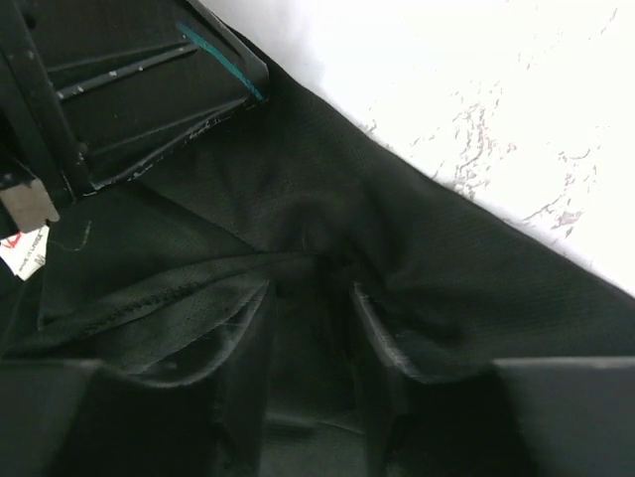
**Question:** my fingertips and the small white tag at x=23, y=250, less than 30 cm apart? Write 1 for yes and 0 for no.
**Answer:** 1

